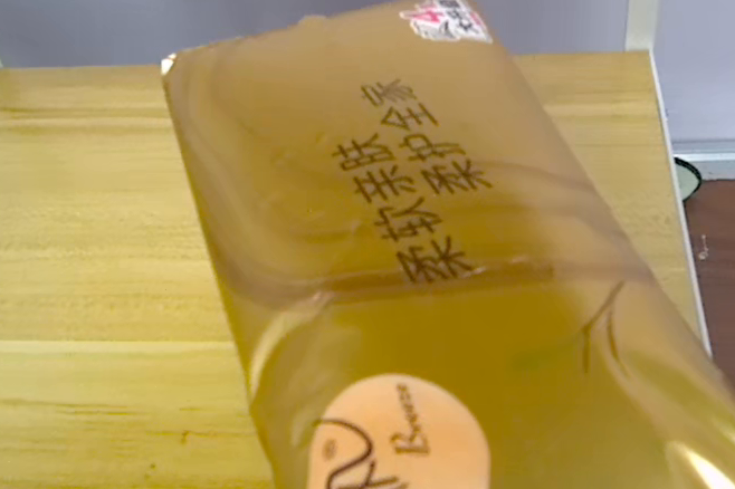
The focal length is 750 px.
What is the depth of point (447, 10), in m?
0.197
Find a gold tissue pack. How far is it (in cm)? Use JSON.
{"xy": [534, 482], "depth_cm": 9.6}
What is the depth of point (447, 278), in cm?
12.3
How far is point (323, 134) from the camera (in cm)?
15.8
